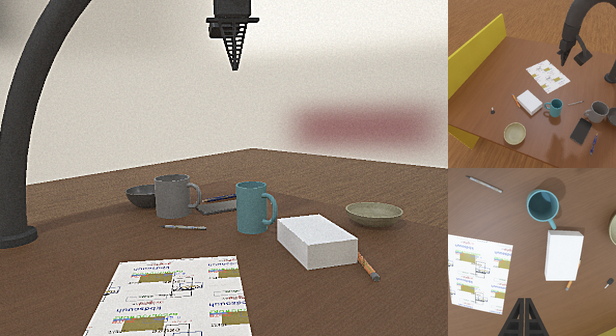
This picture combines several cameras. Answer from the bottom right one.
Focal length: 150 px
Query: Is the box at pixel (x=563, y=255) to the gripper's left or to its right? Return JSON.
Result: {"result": "right"}
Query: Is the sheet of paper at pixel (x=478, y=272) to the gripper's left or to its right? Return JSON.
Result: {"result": "left"}
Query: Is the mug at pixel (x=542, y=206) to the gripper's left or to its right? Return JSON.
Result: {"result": "right"}
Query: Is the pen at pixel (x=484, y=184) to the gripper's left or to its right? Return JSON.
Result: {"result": "left"}
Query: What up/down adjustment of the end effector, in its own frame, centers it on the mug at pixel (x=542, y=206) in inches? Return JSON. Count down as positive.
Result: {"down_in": -1.4}
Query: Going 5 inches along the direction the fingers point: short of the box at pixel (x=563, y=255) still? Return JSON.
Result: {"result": true}
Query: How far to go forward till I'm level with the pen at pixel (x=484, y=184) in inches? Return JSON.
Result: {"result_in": 12.8}
